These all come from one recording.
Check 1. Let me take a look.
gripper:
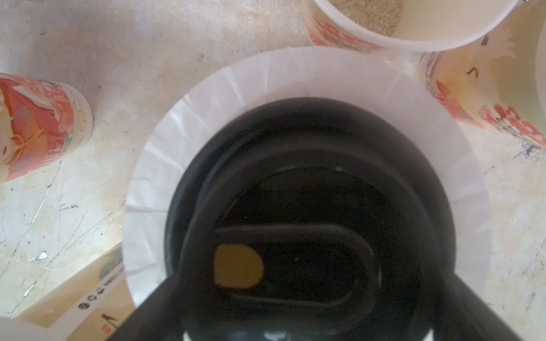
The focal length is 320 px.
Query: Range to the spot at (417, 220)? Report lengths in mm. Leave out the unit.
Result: 86
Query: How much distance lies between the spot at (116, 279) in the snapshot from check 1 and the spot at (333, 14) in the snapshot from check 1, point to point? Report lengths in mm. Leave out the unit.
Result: 178
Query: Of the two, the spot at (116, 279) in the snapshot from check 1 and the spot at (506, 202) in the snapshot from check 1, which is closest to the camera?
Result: spot at (116, 279) in the snapshot from check 1
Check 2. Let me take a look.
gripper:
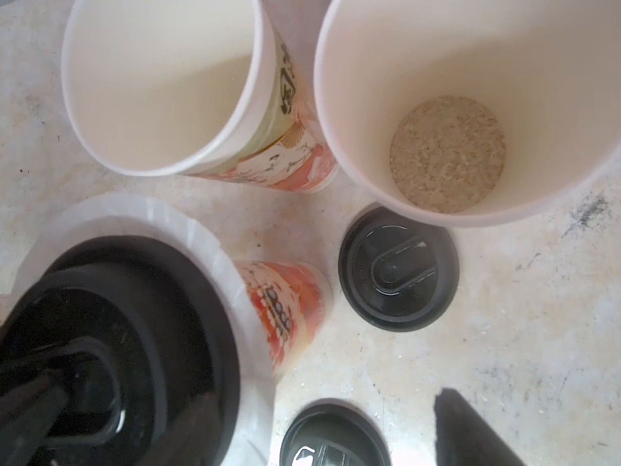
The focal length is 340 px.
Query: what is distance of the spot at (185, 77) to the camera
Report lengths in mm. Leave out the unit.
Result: 189
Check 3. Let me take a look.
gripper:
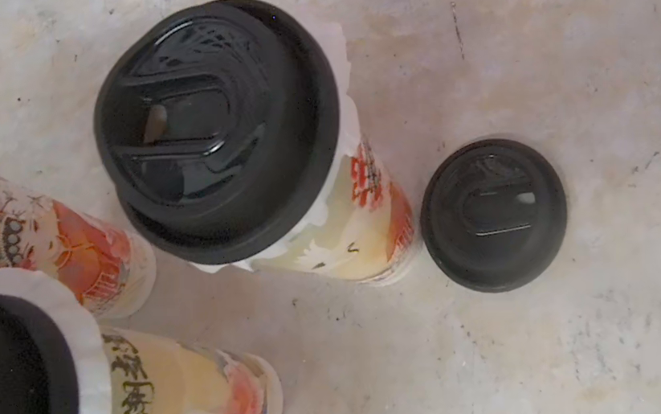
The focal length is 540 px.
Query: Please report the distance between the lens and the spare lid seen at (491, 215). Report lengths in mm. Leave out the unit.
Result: 314
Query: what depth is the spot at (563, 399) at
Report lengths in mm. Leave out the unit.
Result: 285
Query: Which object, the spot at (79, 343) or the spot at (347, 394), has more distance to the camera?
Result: spot at (347, 394)
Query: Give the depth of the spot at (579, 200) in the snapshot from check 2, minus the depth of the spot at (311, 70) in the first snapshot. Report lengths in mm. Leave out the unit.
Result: 127
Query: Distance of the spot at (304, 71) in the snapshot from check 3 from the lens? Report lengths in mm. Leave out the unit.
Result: 191
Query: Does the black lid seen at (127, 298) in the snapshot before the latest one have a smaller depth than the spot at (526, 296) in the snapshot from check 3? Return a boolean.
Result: True
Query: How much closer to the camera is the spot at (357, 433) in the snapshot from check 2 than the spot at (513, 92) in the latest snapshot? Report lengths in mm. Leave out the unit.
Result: 88
